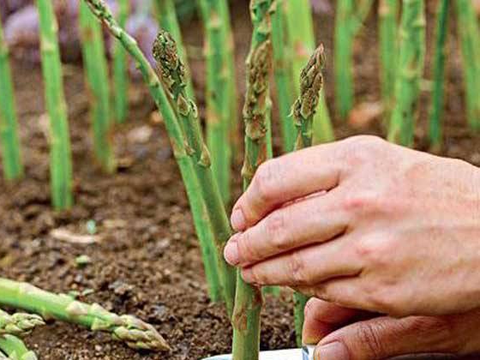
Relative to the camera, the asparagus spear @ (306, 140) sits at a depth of 95.9 centimeters.
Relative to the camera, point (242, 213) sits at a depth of 90.8 centimeters.
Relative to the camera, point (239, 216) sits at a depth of 91.1 centimeters.
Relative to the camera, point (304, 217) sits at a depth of 86.9 centimeters.
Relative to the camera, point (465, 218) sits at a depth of 87.8 centimeters.
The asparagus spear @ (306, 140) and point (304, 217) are 10.1 centimeters apart.
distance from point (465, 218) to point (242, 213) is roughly 12.9 centimeters
